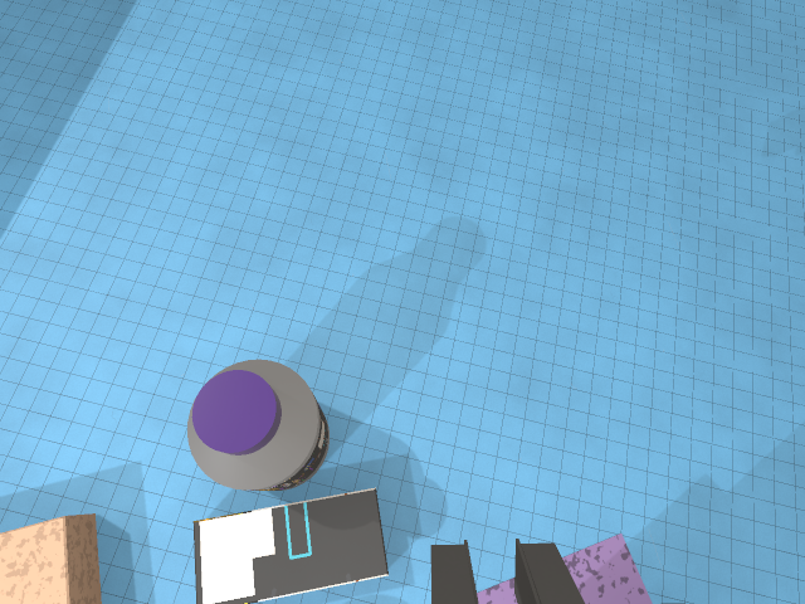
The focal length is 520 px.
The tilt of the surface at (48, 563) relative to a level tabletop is 0°.
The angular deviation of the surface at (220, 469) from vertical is 33°.
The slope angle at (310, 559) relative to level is 0°.
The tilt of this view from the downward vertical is 20°.
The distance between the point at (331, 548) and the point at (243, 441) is 10cm.
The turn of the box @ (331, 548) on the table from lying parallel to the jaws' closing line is 9°.
